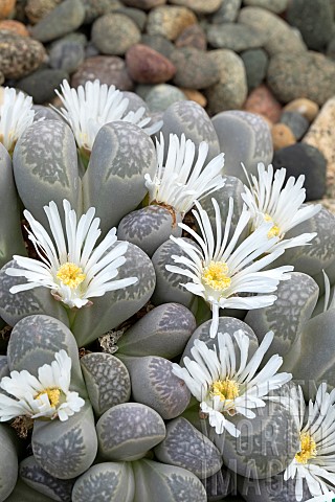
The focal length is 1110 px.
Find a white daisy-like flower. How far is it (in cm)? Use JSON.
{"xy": [229, 264], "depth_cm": 25.3}
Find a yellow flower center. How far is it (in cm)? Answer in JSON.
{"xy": [306, 449], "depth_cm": 25.2}
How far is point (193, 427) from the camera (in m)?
0.247
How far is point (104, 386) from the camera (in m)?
0.244
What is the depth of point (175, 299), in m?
0.253
